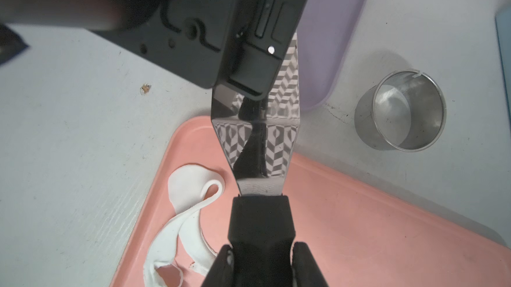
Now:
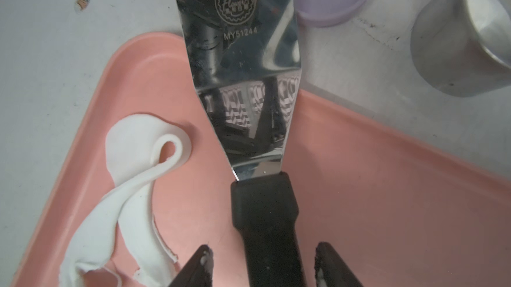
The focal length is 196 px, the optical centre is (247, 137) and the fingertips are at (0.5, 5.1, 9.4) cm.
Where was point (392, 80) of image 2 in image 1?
[344, 140]
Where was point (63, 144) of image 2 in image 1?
[137, 185]
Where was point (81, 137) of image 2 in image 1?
[154, 181]
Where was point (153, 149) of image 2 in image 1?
[203, 188]
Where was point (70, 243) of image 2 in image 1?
[149, 250]
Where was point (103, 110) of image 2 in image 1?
[167, 163]
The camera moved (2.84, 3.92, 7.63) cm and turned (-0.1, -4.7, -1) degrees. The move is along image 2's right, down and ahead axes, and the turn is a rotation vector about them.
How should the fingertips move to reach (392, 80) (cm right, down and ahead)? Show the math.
In image 1: (344, 140)
Lens distortion: small
Without the rotation = (344, 140) rotated by (0.1, 4.7, 1) degrees = (365, 142)
Parallax in y = 142 - 80 = 62 px
Pixels from centre = 142 - 137 = 5 px
Depth = (focal length * move down - pixels from centre * move ahead) / parallax = (196 * 3.92 - 5 * 7.63) / 62 = (768.32 - 38.15) / 62 = 730.17 / 62 = 11.8 cm
Right of the camera = (x - centre x) * depth / focal length = (392 - 247) * 11.8 / 196 = 8.7 cm
Down from the camera = (y - centre y) * depth / focal length = (80 - 137) * 11.8 / 196 = -3.4 cm
Offset = (right, down, depth) - fingertips = (8.7, -3.4, 11.8) - (0.5, 5.1, 9.4) = (8.2, -8.5, 2.4) cm
Between the fingers? no
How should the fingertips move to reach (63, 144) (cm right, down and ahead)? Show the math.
In image 1: (137, 185)
Lens distortion: small
Without the rotation = (137, 185) rotated by (0.1, 4.7, 1) degrees = (157, 181)
Parallax in x = 157 - 63 = 94 px
Pixels from centre = 157 - 247 = -90 px
Depth = (focal length * move right - pixels from centre * move ahead) / parallax = (196 * 2.84 - (-90) * 7.63) / 94 = (556.64 - (-686.7)) / 94 = 1243.34 / 94 = 13.2 cm
Right of the camera = (x - centre x) * depth / focal length = (63 - 247) * 13.2 / 196 = -12.4 cm
Down from the camera = (y - centre y) * depth / focal length = (144 - 137) * 13.2 / 196 = 0.5 cm
Offset = (right, down, depth) - fingertips = (-12.4, 0.5, 13.2) - (0.5, 5.1, 9.4) = (-12.9, -4.6, 3.8) cm
Between the fingers? no
